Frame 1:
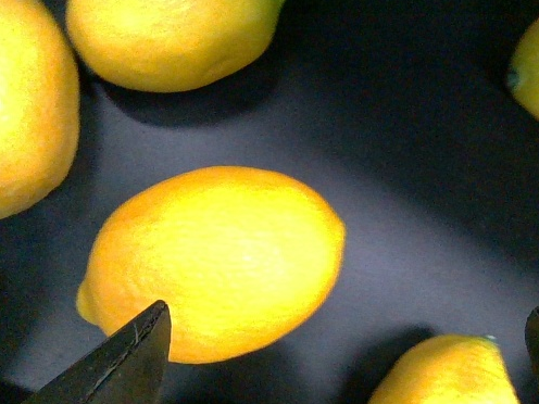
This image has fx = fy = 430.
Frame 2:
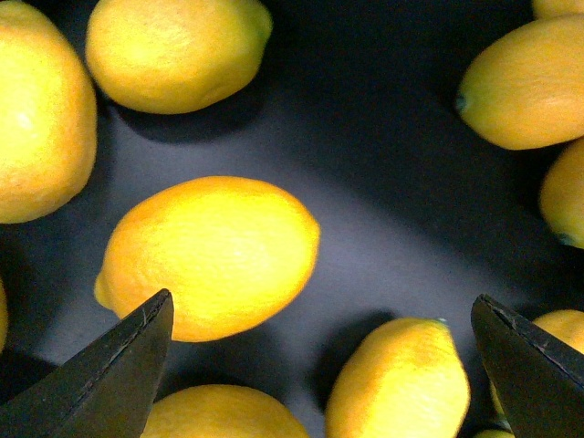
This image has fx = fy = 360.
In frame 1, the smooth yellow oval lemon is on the left.
